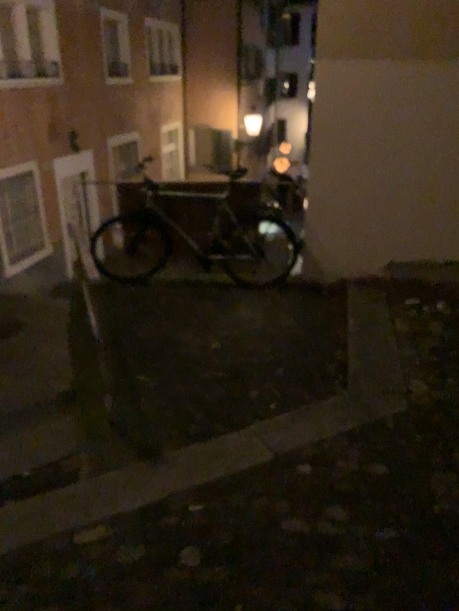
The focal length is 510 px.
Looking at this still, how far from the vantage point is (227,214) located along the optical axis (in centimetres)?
460

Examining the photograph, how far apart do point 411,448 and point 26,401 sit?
326 centimetres

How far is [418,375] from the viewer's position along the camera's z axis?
298cm

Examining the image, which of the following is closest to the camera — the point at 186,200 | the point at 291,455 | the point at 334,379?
the point at 291,455

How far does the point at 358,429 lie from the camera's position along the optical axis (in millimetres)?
2512

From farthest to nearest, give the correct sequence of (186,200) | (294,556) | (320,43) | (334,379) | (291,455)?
(186,200), (320,43), (334,379), (291,455), (294,556)

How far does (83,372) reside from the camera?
3.25m

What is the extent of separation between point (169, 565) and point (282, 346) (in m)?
1.96

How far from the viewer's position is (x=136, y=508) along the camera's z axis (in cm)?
207

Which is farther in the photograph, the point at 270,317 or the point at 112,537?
the point at 270,317

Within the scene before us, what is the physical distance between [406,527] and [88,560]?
3.83 feet

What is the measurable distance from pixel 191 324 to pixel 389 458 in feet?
6.45

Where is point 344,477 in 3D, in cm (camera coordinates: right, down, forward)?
(49, 76, 219)

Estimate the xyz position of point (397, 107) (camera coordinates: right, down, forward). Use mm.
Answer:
(1273, -1450, 3893)

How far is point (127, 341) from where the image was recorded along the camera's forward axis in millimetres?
3684

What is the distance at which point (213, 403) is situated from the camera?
2.96 metres

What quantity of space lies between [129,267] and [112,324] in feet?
3.11

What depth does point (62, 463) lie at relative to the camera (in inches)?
97.8

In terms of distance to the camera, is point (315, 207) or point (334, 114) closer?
point (334, 114)

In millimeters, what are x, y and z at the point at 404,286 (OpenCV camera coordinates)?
(1443, -102, 4234)

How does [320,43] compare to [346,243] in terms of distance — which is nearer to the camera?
[320,43]

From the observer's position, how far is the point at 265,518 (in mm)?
1994

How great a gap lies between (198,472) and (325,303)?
231cm
